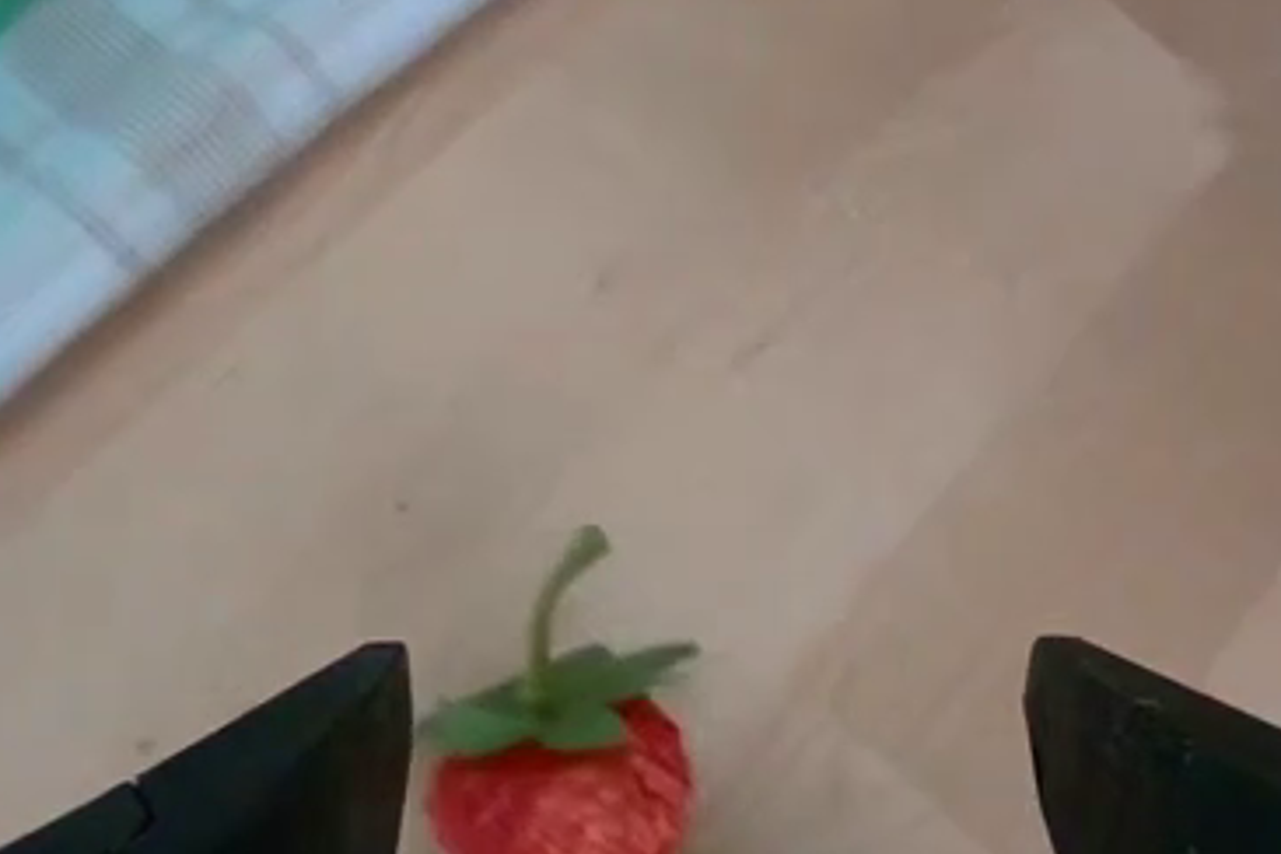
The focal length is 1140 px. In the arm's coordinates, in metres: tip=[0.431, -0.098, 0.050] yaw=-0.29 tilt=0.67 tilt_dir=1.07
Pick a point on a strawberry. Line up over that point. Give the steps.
Strawberry: at (565, 775)
Spot straight below the gripper: (638, 722)
Error right in the picture ≈ -0.008 m
Error up in the picture ≈ -0.007 m
Picture right, in the arm's axes = (cos(yaw), sin(yaw)) = (cos(-0.29), sin(-0.29)) = (0.958, -0.286)
Picture up, in the arm's axes = (-sin(yaw), cos(yaw)) = (0.286, 0.958)
Move = error right × picture right + error up × picture up = -0.008 × (0.958, -0.286) + (-0.007) × (0.286, 0.958) = (-0.010, -0.004) m
Target = tip + move = (0.431, -0.098) + (-0.010, -0.004) = (0.421, -0.102) m
Distance to move = √((-0.010)² + (-0.004)²) = 0.011 m
Lined up already (within 0.02 m)? 0.011 < 0.02, so yes
